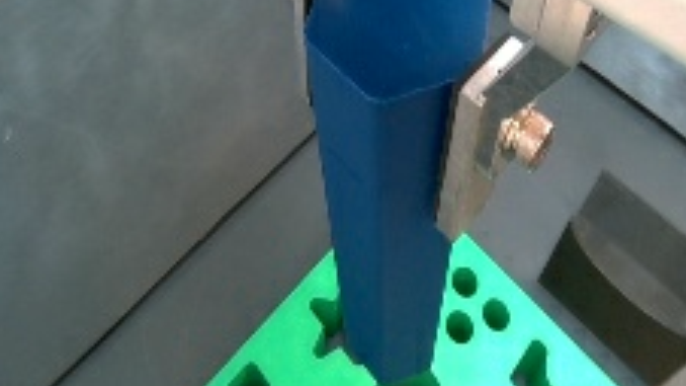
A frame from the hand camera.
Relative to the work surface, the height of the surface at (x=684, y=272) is 0.021 meters.
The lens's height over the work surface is 0.388 meters.
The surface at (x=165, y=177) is 0.049 meters above the work surface.
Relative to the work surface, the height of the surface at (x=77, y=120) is 0.106 meters.
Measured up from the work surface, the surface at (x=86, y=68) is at 0.123 meters.
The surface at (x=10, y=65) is 0.148 meters above the work surface.
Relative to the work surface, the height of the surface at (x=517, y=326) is 0.049 meters.
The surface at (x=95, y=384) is 0.000 meters above the work surface.
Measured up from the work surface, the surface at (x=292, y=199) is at 0.000 meters.
